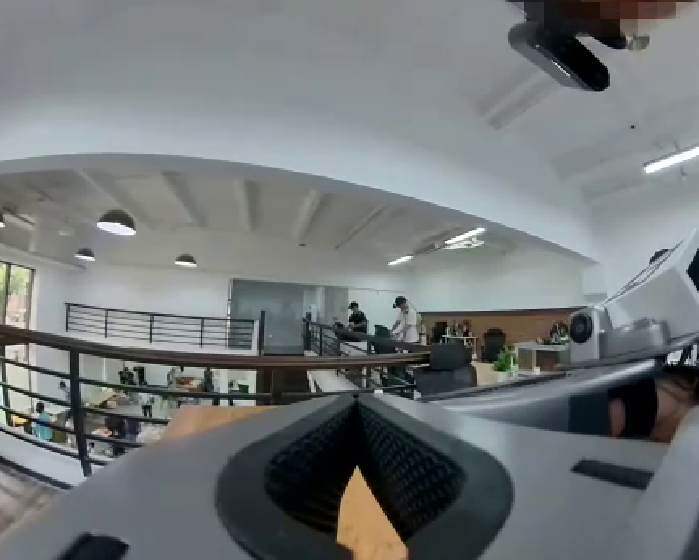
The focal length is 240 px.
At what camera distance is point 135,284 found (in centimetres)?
544.5

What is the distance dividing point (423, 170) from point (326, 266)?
5397mm

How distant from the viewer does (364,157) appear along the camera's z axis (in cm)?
164.9

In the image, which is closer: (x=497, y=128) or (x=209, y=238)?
(x=497, y=128)

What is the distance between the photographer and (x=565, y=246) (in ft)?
8.13

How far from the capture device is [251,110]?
1.43 m

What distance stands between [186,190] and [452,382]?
561.4 centimetres

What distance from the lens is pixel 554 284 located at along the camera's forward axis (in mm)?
3777

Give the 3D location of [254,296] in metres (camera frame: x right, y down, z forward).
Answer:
(-2.703, 0.490, 6.742)

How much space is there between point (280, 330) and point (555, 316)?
263.61 inches

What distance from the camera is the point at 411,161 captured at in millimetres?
1797

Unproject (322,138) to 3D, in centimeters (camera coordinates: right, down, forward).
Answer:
(-19.3, -99.4, 156.4)

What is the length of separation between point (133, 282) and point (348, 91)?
23.370 feet

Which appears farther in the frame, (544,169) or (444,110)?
(544,169)

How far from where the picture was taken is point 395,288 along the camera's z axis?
264.38 inches

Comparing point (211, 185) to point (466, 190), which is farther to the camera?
point (211, 185)

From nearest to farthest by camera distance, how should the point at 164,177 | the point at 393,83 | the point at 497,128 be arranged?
the point at 393,83
the point at 497,128
the point at 164,177

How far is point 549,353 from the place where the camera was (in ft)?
11.93

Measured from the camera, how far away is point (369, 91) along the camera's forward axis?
1.78m

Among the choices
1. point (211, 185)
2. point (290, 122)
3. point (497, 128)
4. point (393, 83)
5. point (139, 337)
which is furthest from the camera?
point (139, 337)

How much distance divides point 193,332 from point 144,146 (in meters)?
6.02

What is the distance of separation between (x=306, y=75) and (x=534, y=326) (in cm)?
538.8

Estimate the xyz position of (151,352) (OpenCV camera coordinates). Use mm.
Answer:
(-1113, 407, 1138)
